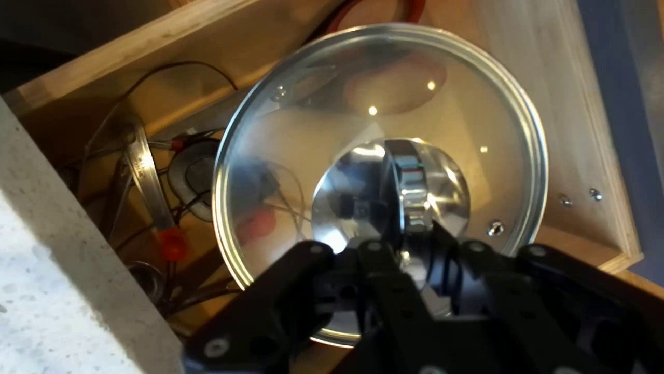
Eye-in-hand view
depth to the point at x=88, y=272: 15.3 cm
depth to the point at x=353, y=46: 18.1 cm
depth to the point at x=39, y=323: 14.4 cm
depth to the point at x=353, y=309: 12.2 cm
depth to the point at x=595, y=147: 23.2 cm
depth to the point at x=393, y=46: 18.3 cm
